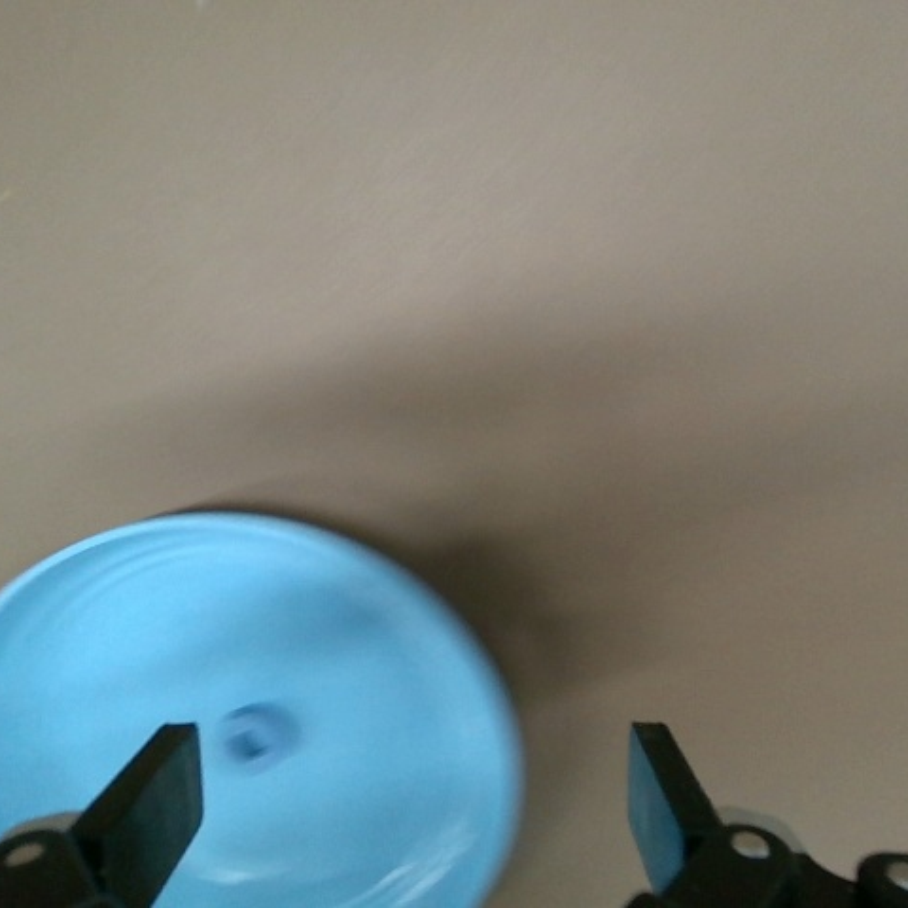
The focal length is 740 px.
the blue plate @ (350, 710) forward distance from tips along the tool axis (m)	0.095
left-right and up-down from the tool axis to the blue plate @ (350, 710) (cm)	left by 3.0, down by 3.5
